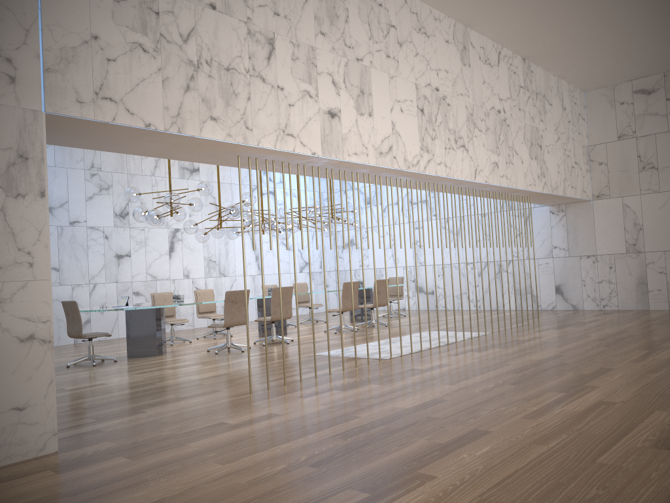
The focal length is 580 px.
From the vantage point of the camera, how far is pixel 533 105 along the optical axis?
1109 cm

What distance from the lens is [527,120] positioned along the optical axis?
10.8 metres

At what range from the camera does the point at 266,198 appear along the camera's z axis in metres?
16.6

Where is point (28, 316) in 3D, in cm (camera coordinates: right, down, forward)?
(-218, 46, 413)

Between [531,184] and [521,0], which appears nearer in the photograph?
[521,0]

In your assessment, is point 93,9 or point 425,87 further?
point 425,87

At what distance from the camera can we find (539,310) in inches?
550

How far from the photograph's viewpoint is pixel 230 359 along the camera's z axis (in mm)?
8508

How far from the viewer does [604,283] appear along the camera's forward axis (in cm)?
1307

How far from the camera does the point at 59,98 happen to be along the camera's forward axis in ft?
14.4

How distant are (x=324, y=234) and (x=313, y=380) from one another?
6428 mm

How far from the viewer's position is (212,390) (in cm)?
622

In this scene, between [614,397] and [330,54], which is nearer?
[614,397]

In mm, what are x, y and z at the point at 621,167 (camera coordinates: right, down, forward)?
(6325, -1843, 12820)

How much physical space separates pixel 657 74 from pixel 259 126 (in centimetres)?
1028

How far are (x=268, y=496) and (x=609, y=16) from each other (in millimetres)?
9230

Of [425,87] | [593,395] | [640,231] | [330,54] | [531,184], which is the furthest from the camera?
[640,231]

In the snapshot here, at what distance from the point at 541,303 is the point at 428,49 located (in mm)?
7929

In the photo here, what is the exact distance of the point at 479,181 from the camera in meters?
9.28

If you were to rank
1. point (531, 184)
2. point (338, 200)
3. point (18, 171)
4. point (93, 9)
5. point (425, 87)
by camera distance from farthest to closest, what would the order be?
point (338, 200) > point (531, 184) > point (425, 87) > point (93, 9) > point (18, 171)

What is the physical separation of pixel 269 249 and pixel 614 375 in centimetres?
1174

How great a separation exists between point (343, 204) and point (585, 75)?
818 centimetres

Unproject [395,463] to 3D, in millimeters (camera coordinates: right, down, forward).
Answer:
(370, 1293, 3544)
